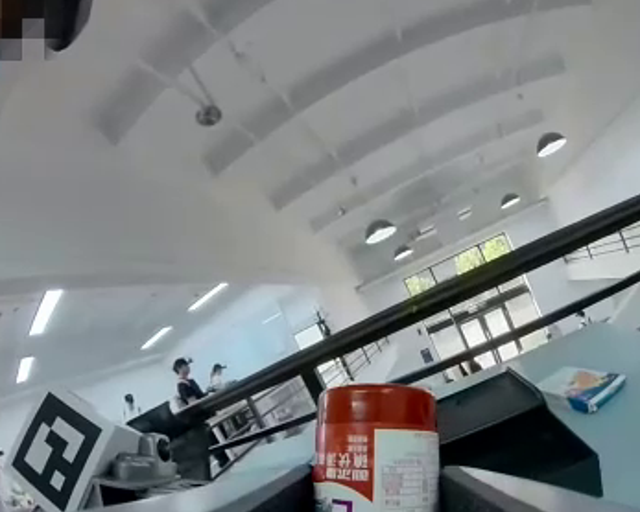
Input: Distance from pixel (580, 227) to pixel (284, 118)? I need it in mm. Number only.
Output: 3359
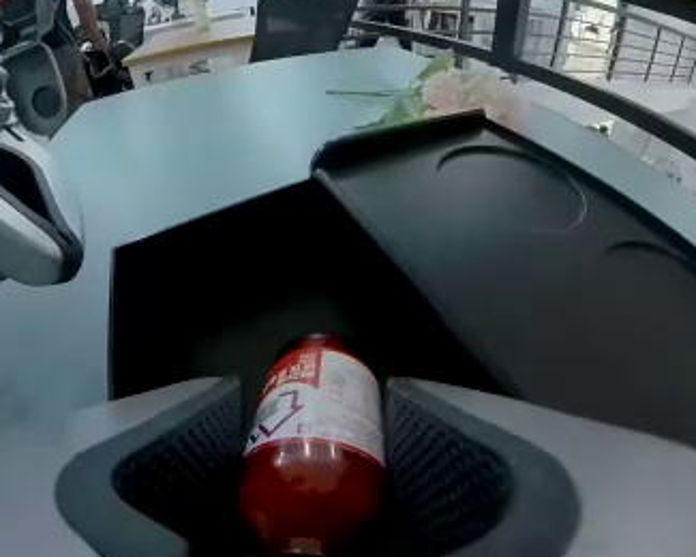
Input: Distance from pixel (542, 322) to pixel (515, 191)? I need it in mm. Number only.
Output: 81
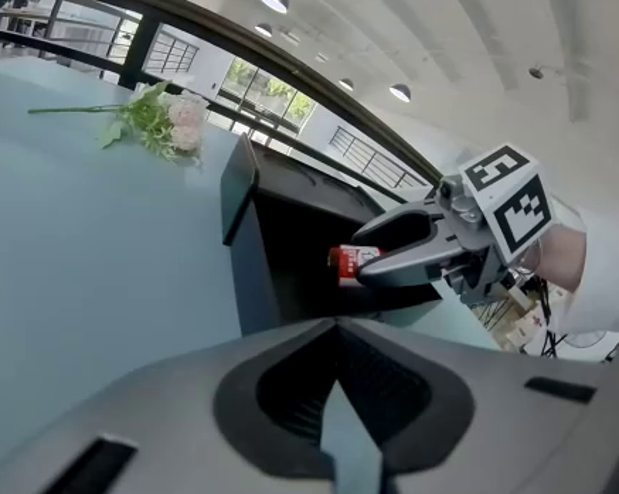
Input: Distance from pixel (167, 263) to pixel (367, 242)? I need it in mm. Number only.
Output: 204
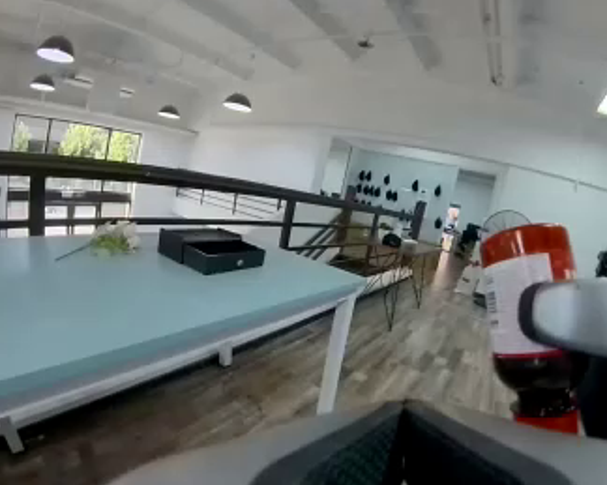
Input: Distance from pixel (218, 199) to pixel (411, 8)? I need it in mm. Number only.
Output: 5381
